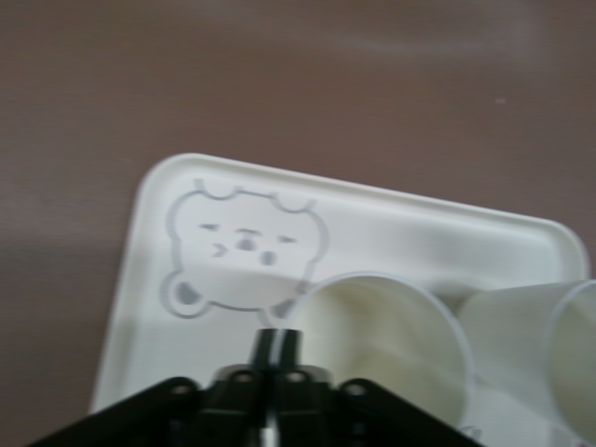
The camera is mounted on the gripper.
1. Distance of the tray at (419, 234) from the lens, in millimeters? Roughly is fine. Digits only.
251
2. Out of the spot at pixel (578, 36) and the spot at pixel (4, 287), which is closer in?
spot at pixel (4, 287)
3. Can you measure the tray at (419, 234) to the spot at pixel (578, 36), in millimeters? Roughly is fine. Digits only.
214
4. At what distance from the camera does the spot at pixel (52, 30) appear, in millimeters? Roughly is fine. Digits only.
241
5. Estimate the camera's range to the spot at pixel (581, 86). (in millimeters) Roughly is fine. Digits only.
283
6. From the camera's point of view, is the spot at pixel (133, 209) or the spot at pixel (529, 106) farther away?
spot at pixel (529, 106)
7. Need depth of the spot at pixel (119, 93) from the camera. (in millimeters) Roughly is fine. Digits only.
242
